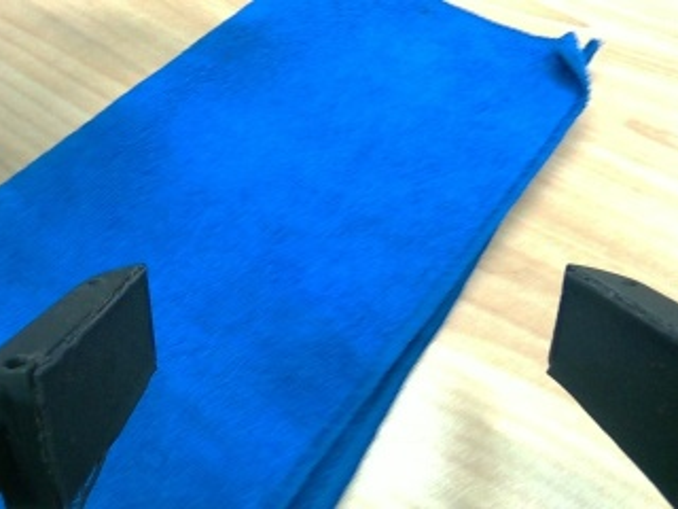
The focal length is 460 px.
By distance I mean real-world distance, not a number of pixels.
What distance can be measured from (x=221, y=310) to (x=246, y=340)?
0.042ft

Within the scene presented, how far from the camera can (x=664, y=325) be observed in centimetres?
6.8

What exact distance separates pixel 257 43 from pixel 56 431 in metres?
0.186

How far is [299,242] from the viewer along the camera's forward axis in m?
0.153

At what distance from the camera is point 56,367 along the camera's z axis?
0.193ft

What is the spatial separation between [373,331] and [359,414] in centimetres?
2.4

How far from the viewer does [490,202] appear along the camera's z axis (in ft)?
0.524

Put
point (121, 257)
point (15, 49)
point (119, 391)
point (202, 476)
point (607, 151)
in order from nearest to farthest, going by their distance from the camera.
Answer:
point (119, 391)
point (202, 476)
point (121, 257)
point (607, 151)
point (15, 49)

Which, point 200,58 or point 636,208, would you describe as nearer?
point 636,208

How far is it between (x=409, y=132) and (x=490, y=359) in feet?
0.289

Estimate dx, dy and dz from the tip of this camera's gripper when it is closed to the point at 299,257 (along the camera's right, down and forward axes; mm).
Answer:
(-15, -5, 38)

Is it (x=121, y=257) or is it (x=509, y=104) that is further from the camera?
(x=509, y=104)

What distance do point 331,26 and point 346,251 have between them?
0.116m

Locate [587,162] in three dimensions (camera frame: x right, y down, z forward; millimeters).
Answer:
(93, -35, 178)

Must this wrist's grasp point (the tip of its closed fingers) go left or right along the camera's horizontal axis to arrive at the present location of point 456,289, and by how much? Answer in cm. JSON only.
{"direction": "right", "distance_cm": 3.5}

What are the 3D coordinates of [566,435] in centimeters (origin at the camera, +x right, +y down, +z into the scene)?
(6.2, 4.9, 12.8)

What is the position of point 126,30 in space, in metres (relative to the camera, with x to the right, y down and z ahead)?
(-0.106, -0.111, 0.221)

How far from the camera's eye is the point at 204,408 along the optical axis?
0.415ft

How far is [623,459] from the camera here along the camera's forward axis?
0.413 ft

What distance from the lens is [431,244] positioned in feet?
0.501

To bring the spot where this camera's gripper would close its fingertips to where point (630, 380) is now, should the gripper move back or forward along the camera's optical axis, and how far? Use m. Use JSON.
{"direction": "back", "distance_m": 0.039}

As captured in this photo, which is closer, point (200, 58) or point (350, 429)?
point (350, 429)

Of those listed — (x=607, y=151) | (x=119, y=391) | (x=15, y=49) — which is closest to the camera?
(x=119, y=391)

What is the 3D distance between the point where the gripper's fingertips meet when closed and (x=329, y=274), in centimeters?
3.6

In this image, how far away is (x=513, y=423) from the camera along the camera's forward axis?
0.426 feet

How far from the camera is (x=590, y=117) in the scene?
19.0 cm

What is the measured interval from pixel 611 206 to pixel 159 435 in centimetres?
16.5
